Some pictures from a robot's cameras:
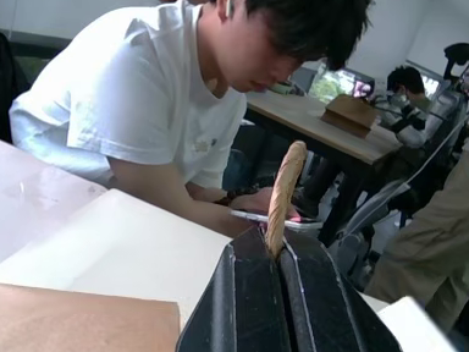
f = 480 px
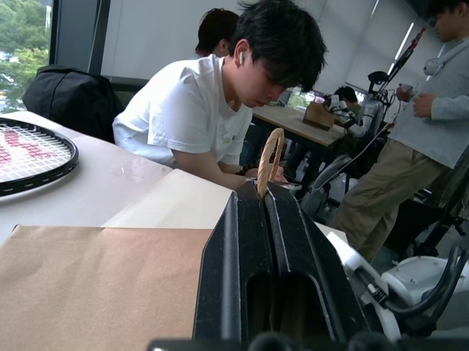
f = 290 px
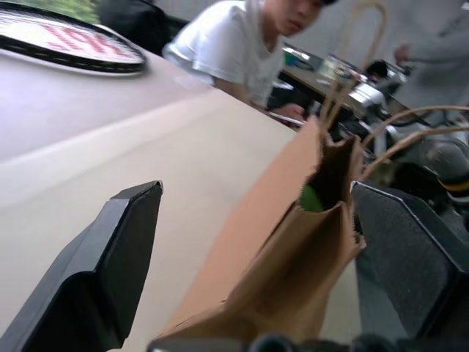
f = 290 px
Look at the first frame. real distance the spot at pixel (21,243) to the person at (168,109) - 39.1cm
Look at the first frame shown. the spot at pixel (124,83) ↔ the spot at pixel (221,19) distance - 18.1cm
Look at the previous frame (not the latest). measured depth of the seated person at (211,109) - 78.9cm
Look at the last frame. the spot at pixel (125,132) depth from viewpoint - 40.9cm
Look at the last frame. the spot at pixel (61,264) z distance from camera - 6.2cm
